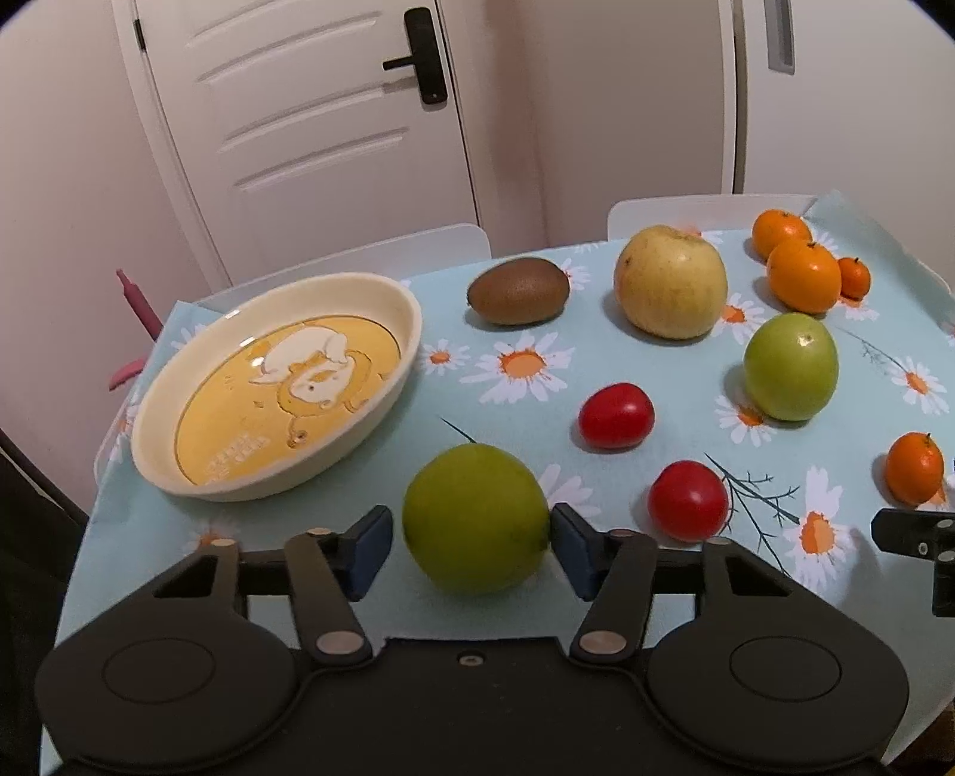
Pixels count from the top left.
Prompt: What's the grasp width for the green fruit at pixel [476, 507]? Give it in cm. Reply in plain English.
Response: Width-wise, the green fruit at pixel [476, 507] comes in at 4.6 centimetres.

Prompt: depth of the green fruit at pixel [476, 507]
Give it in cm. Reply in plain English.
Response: From where the picture was taken, the green fruit at pixel [476, 507] is about 13.0 centimetres away.

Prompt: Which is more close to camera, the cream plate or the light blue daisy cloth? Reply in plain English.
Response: Of the cream plate and the light blue daisy cloth, the shallower in depth is the light blue daisy cloth.

